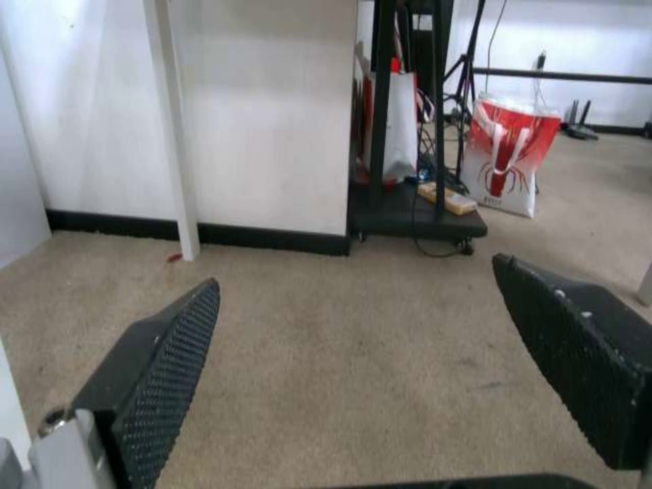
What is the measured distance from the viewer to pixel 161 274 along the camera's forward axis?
0.846 metres

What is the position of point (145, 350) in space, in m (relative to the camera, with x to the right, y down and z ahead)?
(-0.043, 0.018, 0.079)

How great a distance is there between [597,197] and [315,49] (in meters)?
1.443

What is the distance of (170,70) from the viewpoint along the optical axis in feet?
2.450

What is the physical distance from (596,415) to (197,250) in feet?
3.107

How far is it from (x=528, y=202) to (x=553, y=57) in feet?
6.390

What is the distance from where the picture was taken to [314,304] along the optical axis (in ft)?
2.567

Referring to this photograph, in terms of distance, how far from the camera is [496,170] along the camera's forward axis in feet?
4.037

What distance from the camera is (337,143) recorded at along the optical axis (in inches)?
33.72

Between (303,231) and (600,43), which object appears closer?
(303,231)

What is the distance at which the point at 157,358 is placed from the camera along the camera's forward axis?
0.256 ft

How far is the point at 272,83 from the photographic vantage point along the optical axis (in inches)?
32.16

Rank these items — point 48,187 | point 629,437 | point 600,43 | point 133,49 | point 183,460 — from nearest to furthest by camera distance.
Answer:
point 629,437, point 183,460, point 133,49, point 48,187, point 600,43

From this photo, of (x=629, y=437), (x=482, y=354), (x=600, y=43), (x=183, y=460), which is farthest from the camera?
(x=600, y=43)

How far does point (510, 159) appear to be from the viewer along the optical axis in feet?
3.932

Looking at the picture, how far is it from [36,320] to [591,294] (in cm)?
92.6

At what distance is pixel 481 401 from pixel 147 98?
934 mm

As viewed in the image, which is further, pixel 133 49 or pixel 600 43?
pixel 600 43

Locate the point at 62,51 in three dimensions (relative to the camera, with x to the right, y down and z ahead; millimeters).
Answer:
(-668, -383, 828)

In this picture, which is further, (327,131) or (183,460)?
(327,131)

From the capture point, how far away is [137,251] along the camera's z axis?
0.924 meters

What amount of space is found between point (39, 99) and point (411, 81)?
1040 millimetres

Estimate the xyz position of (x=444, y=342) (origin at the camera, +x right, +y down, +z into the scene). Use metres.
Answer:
(0.252, 0.144, 0.704)
